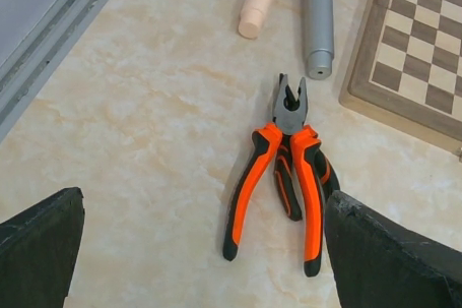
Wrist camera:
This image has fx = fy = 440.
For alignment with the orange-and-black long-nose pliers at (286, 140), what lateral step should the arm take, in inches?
3.2 right

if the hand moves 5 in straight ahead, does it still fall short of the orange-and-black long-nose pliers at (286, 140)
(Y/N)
Y

